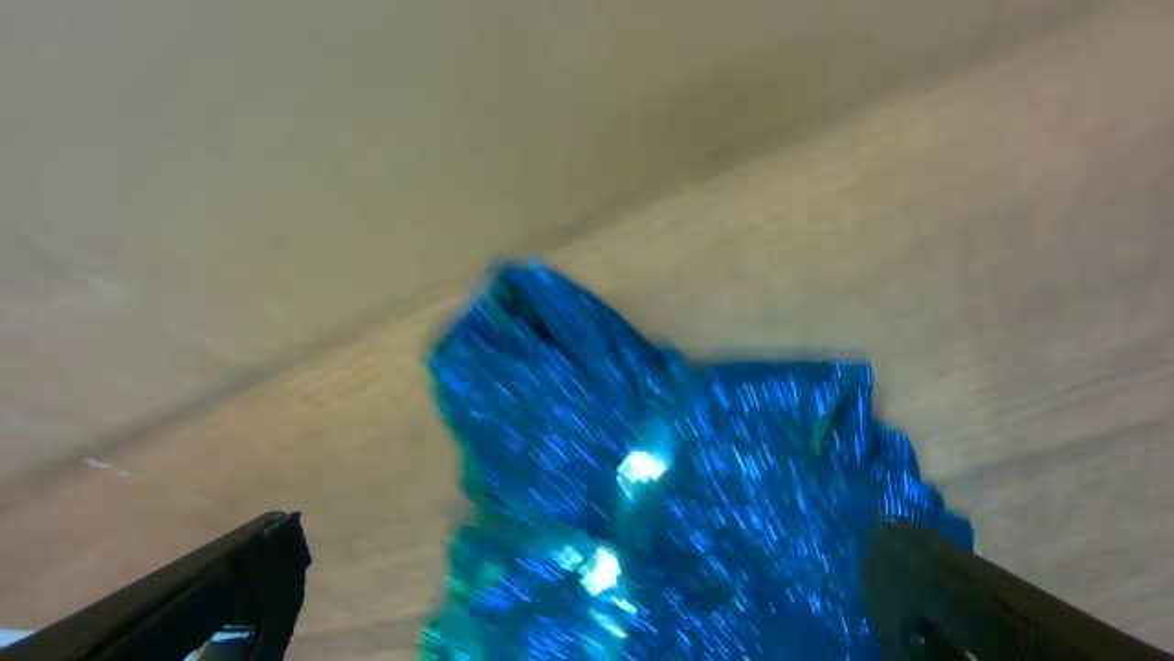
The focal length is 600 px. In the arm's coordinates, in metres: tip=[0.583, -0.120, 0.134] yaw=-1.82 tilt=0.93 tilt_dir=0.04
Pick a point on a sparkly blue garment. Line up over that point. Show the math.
Sparkly blue garment: pixel (683, 485)
Spot straight below the gripper: (694, 576)
Offset right in the picture ~ -0.001 m
Offset up in the picture ~ 0.024 m
Picture right, in the arm's axes = (cos(yaw), sin(yaw)) = (cos(-1.82), sin(-1.82)) = (-0.247, -0.969)
Picture up, in the arm's axes = (-sin(yaw), cos(yaw)) = (0.969, -0.247)
Move = offset right * picture right + offset up * picture up = -0.001 * (-0.247, -0.969) + 0.024 * (0.969, -0.247) = (0.024, -0.005) m
Target = tip + move = (0.583, -0.120) + (0.024, -0.005) = (0.607, -0.125) m
Distance to move = sqrt(0.024**2 + (-0.005)**2) = 0.025 m
Lined up before the move (within 0.02 m)? 0.025 >= 0.02, so no
